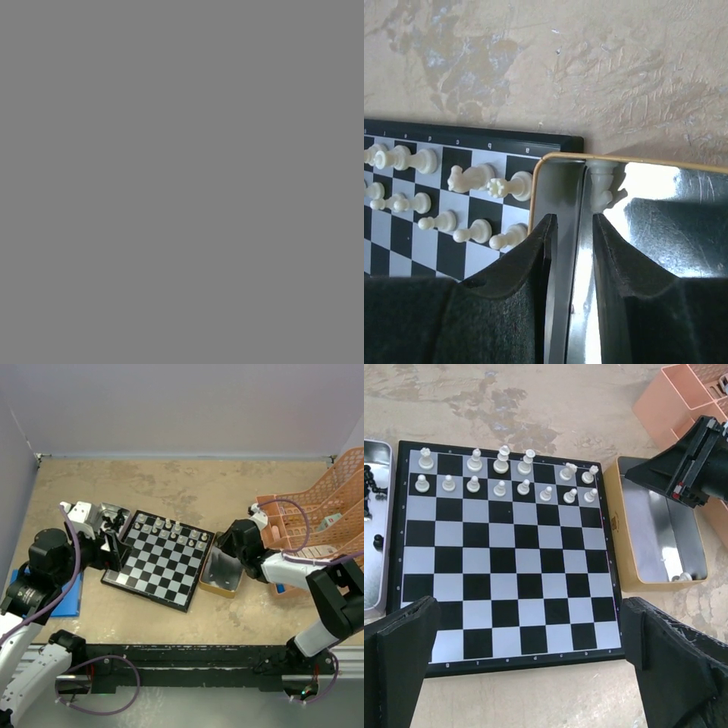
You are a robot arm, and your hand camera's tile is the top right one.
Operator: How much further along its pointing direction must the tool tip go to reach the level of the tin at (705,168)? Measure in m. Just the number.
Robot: 0.017
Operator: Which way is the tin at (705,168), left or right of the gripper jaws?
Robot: right
